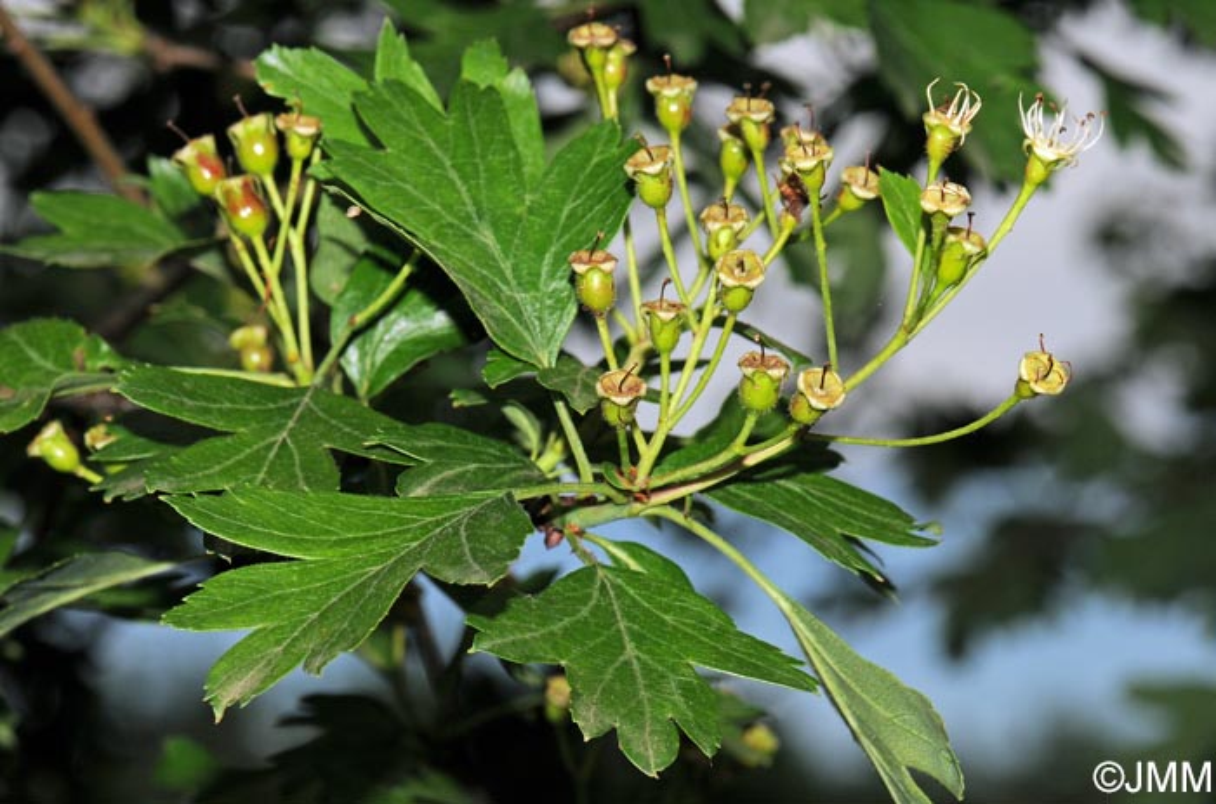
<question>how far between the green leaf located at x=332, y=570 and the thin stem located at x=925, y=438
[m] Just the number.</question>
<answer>0.060</answer>
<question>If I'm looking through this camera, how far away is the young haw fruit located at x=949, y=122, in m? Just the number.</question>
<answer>0.239</answer>
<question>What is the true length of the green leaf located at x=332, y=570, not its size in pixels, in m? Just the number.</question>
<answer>0.035</answer>
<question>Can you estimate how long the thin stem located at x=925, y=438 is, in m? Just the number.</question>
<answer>0.021</answer>
